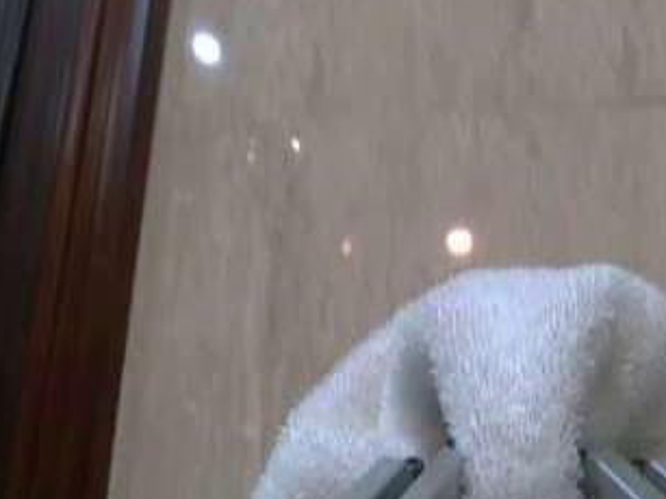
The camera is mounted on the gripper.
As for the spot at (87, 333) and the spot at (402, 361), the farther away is the spot at (87, 333).
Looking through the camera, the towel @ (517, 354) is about 0.173 m away.
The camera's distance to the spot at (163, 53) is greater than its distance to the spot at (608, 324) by 0.333 m.
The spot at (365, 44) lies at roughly 0.468 m from the camera.
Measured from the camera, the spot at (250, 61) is 0.487 m away.
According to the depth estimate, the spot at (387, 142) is 0.445 m from the camera.
